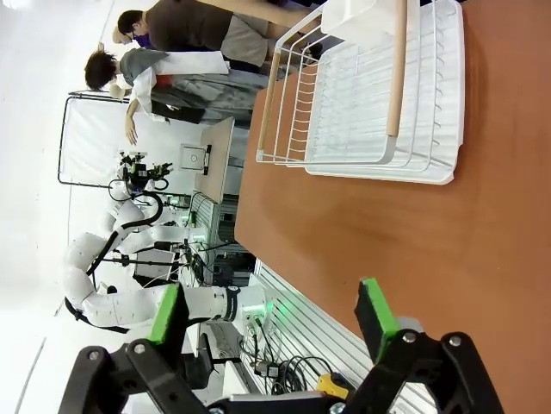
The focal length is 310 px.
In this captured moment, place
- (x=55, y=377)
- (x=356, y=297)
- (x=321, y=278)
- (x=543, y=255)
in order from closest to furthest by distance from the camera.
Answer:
(x=543, y=255) → (x=356, y=297) → (x=321, y=278) → (x=55, y=377)

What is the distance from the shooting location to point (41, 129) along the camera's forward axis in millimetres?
2815

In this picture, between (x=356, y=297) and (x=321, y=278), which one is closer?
(x=356, y=297)

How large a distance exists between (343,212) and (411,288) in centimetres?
23.0

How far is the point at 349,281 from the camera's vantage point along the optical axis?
0.59 meters

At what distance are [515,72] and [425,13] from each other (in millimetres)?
216

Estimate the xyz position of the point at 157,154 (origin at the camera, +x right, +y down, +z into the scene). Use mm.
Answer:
(-1300, -630, 3212)

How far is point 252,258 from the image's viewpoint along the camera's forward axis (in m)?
2.48

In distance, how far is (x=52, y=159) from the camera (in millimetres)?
2920

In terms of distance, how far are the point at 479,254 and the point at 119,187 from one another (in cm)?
109.3

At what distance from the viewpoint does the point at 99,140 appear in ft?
10.02

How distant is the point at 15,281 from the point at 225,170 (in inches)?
129.22

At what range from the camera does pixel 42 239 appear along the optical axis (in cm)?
300.1

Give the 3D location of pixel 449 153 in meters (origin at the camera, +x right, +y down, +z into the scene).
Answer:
(0.254, -0.086, 0.402)

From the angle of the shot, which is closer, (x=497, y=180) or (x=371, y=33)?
(x=497, y=180)

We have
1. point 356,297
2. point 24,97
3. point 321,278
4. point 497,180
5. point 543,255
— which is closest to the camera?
point 543,255

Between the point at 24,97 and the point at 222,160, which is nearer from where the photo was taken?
the point at 222,160

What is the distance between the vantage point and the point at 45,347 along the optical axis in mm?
2500

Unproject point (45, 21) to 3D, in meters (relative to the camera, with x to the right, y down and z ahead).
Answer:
(-2.900, -2.391, 2.578)

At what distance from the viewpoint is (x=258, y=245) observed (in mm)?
1011

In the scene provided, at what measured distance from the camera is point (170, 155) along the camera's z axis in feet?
10.72

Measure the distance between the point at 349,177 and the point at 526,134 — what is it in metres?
0.36

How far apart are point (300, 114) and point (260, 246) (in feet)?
1.41
